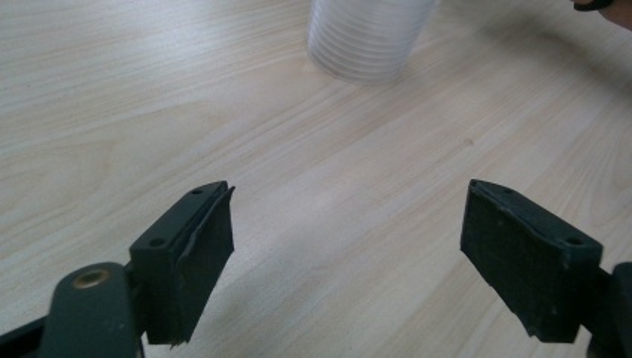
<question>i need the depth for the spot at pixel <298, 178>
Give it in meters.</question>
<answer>0.165 meters.</answer>
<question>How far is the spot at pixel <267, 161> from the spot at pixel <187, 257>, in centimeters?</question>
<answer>10.1 centimeters.</answer>
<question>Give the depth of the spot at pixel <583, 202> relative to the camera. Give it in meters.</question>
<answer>0.193 meters.</answer>
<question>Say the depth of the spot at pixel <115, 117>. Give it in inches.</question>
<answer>6.5 inches.</answer>
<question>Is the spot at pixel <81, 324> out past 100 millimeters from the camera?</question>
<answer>No.</answer>
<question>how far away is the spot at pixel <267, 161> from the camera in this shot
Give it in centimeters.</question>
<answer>16.7 centimeters.</answer>
